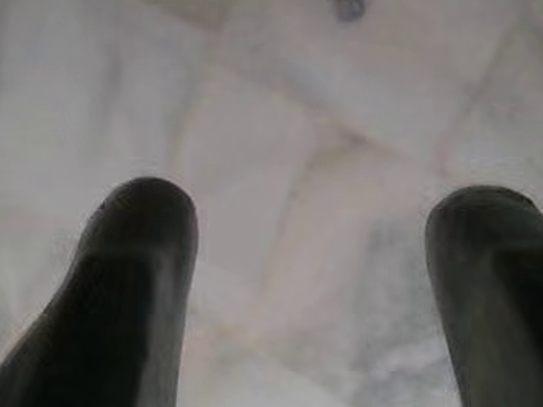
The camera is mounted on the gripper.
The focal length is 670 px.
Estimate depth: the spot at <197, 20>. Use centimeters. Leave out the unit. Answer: 70.4
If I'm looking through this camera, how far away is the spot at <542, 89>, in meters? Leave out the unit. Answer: 0.591
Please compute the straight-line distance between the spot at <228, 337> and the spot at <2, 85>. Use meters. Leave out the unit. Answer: 0.397
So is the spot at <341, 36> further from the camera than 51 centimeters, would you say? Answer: yes
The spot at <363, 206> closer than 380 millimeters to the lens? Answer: no
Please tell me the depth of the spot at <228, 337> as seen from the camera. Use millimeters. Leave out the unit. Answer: 681
